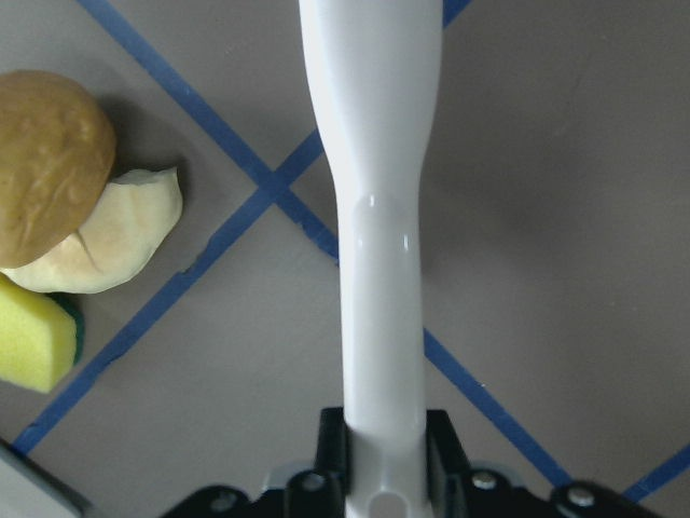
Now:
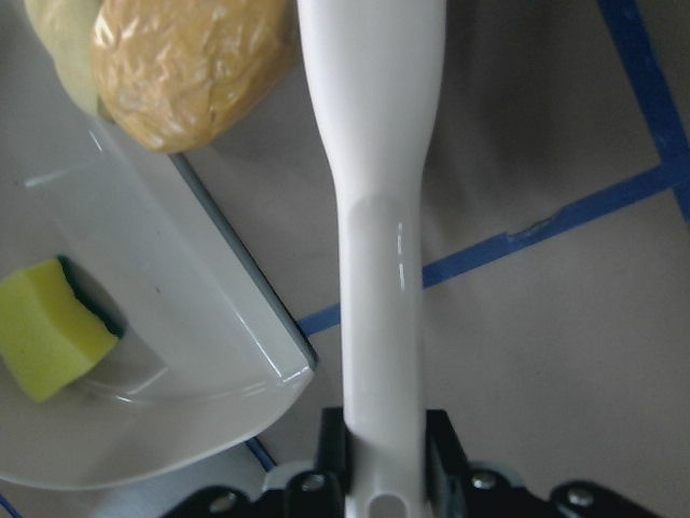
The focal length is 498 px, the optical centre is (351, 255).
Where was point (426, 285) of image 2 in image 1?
[135, 336]
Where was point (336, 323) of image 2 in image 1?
[80, 395]
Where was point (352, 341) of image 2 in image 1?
moved
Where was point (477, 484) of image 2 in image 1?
on the gripper
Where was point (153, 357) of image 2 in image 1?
out of view
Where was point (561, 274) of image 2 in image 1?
[228, 293]
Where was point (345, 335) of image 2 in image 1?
moved
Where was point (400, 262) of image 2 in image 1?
moved
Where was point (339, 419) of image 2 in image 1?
on the gripper
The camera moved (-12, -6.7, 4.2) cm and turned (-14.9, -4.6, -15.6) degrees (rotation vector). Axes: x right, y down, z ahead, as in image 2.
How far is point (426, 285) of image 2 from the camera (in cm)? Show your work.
Same point in image 1: (135, 336)
Lens distortion: small
With the camera's turn undone = (135, 336) rotated by (14.9, 4.6, 15.6) degrees = (184, 152)
Disparity in x = 184 - 426 = -242 px
Pixels from centre = 184 - 351 = -167 px
Depth = (focal length · move right - pixels from centre · move ahead) / disparity = (498 · (-12) - (-167) · 4.2) / (-242) = (-5976 - (-701.4)) / (-242) = -5274.6 / (-242) = 21.8 cm
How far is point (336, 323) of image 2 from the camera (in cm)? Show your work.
Same point in image 1: (80, 395)
Lens distortion: small
With the camera's turn undone = (80, 395) rotated by (14.9, 4.6, 15.6) degrees = (125, 193)
Disparity in x = 125 - 336 = -211 px
Pixels from centre = 125 - 351 = -226 px
Depth = (focal length · move right - pixels from centre · move ahead) / disparity = (498 · (-12) - (-226) · 4.2) / (-211) = (-5976 - (-949.2)) / (-211) = -5026.8 / (-211) = 23.8 cm
